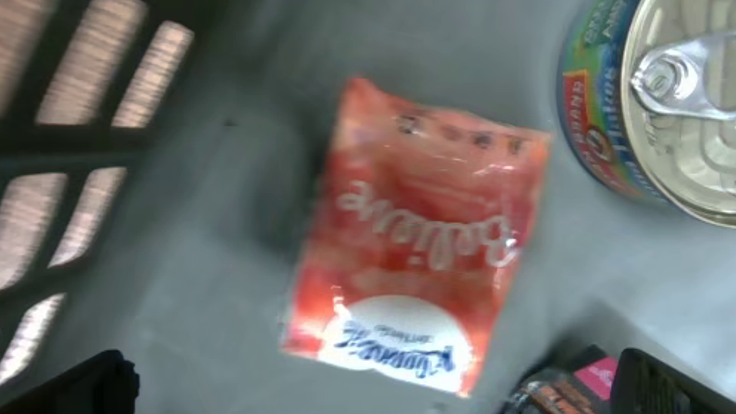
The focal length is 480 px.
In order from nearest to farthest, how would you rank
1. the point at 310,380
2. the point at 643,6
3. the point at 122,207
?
1. the point at 643,6
2. the point at 122,207
3. the point at 310,380

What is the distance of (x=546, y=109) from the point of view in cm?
14.4

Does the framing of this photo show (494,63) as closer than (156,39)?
No

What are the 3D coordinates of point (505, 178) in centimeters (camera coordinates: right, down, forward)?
(3.1, -0.6, 11.0)

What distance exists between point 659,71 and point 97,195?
0.461ft

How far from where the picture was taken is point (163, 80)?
120mm

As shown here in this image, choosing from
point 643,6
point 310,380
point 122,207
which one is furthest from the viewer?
point 310,380

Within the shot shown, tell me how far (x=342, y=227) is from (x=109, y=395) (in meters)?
0.056

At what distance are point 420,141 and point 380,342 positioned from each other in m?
0.049

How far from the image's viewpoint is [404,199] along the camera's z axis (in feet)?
0.359

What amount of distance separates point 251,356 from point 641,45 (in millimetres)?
137

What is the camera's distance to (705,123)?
0.376 feet

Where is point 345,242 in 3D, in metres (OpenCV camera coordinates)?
(-0.005, 0.008, 0.112)

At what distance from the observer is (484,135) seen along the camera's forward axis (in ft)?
0.359

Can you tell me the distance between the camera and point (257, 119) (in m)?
0.135

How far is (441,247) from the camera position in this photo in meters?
0.111

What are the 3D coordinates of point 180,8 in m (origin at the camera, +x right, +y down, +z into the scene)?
(-0.043, -0.046, 0.110)

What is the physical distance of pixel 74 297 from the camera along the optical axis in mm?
136

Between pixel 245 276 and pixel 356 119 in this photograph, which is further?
pixel 245 276

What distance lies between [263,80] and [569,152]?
9.4cm

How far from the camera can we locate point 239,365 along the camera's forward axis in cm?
15.2

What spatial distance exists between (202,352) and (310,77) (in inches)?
3.53
